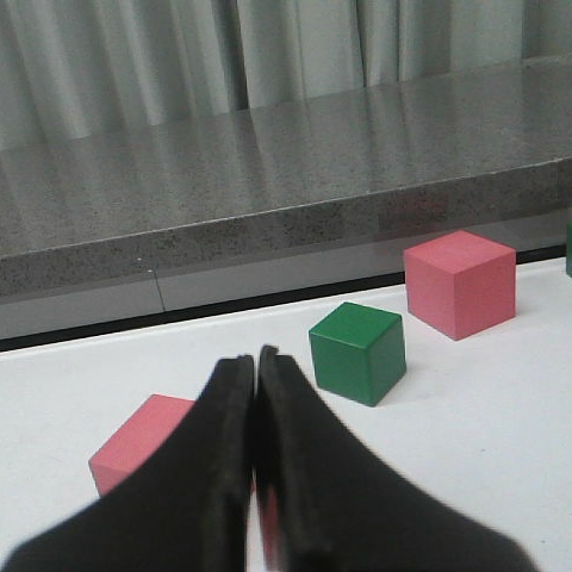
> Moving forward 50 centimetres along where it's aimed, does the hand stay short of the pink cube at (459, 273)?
no
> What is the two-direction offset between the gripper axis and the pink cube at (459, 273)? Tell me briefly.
You'd move 15.7 centimetres right and 8.9 centimetres down.
